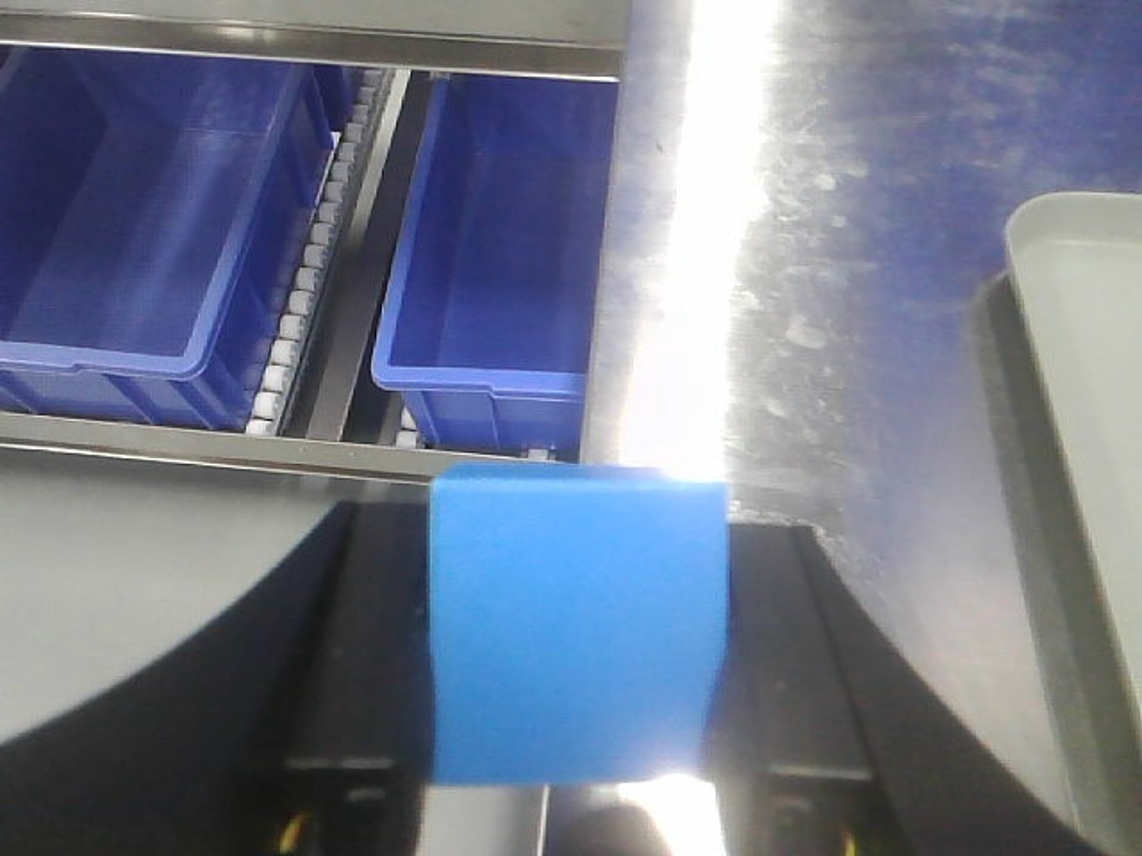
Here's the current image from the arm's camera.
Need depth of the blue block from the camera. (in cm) 9.6
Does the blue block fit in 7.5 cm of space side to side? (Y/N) Y
